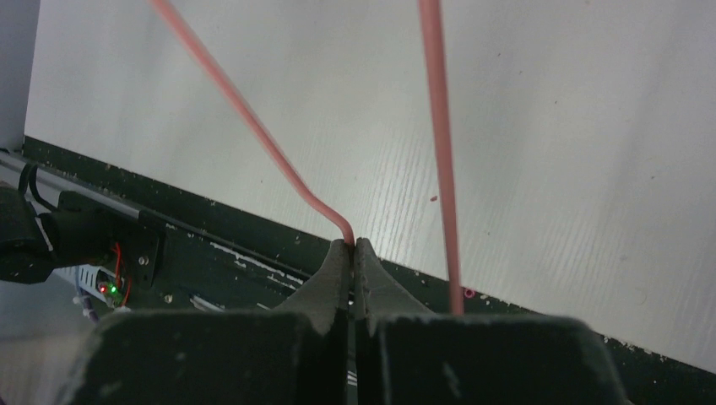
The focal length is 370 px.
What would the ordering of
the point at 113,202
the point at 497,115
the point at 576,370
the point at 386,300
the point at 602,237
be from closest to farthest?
the point at 576,370 < the point at 386,300 < the point at 602,237 < the point at 497,115 < the point at 113,202

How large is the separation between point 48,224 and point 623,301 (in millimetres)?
514

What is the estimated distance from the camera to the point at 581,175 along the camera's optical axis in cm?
24.2

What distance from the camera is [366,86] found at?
1.001 ft

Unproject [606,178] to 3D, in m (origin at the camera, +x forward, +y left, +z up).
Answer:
(0.236, -0.163, 0.017)

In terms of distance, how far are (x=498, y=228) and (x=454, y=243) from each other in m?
0.034

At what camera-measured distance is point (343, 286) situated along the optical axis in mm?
94

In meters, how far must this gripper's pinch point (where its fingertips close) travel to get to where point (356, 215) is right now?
0.161

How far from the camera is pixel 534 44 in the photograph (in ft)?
0.829

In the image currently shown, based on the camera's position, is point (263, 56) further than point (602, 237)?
Yes

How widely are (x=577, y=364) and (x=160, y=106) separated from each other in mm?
465

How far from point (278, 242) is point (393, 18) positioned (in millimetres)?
220

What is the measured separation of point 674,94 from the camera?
22.1cm

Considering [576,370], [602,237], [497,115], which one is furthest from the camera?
[497,115]

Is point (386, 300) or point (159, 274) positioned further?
point (159, 274)

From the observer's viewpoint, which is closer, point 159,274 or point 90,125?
point 159,274

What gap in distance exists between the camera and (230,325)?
34mm

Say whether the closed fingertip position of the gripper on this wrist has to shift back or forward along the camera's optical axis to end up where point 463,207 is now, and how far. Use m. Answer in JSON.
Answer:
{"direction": "forward", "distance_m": 0.124}

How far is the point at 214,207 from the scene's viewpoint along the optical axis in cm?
38.2

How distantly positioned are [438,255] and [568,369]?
256 millimetres

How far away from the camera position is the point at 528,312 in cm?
25.7

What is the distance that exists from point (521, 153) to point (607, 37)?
0.291ft

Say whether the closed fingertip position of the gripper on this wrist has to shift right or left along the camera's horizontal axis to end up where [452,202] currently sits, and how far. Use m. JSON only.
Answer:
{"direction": "right", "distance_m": 0.075}

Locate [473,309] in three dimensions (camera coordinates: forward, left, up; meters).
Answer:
(0.274, -0.088, -0.079)

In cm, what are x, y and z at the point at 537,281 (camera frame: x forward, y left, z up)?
(25.3, -12.6, -5.4)

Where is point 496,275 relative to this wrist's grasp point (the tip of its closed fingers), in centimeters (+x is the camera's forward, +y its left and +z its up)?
(11.5, -10.3, -3.5)

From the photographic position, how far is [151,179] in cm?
42.9
